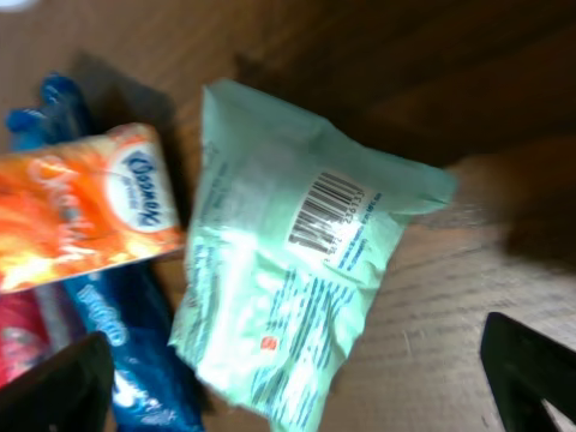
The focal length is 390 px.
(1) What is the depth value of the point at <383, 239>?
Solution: About 108 mm.
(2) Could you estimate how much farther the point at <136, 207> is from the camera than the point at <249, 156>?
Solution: About 39 mm.
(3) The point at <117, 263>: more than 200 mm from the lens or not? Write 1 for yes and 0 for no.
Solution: 0
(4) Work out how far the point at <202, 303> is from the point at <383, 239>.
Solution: About 65 mm.
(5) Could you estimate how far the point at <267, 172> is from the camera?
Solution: About 110 mm.
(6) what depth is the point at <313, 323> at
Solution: About 127 mm.
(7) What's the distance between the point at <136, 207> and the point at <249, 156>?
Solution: About 64 mm.
